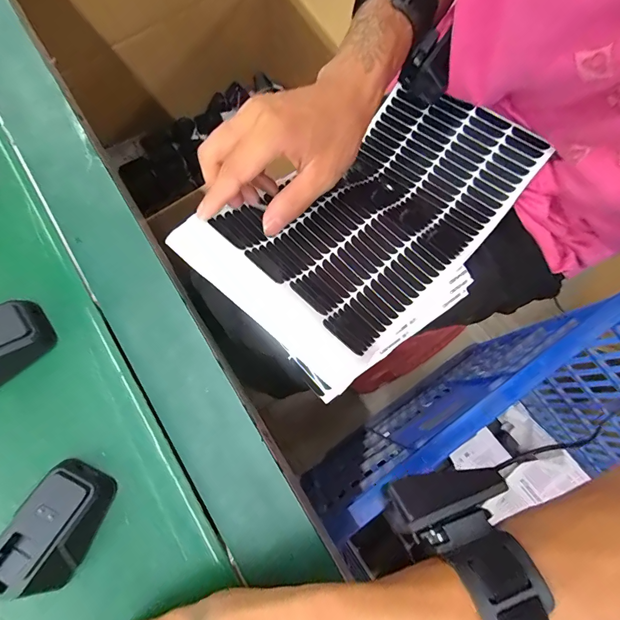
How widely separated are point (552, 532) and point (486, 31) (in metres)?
0.331

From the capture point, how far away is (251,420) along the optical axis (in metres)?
0.255

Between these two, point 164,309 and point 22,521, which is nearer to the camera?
point 22,521

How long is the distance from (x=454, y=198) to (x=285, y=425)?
719mm

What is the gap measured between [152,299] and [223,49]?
32.02 inches

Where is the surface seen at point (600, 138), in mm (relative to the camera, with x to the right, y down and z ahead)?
(213, -126, 275)

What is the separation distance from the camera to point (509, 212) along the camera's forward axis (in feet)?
1.164

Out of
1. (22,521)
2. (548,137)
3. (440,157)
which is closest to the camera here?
(22,521)

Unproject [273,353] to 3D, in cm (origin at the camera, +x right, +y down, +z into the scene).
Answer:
(-3.6, 4.3, 37.0)

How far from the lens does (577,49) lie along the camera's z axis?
22.4cm

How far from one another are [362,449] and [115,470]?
1.308 feet

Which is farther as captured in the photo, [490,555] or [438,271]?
[438,271]

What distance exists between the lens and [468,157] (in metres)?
0.364

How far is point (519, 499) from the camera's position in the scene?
0.630 metres

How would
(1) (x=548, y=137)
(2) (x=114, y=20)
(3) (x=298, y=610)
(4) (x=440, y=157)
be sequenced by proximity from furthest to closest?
(2) (x=114, y=20) → (4) (x=440, y=157) → (1) (x=548, y=137) → (3) (x=298, y=610)

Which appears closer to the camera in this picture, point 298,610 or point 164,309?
point 298,610

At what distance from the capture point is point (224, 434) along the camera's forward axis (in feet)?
0.804

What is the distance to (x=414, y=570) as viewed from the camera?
199mm

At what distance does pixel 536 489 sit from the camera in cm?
63.4

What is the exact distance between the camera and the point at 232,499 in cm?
23.8

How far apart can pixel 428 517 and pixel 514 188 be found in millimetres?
295

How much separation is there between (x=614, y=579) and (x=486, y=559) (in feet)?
0.173

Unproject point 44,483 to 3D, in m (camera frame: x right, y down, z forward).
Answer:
(-0.161, 0.105, 0.227)
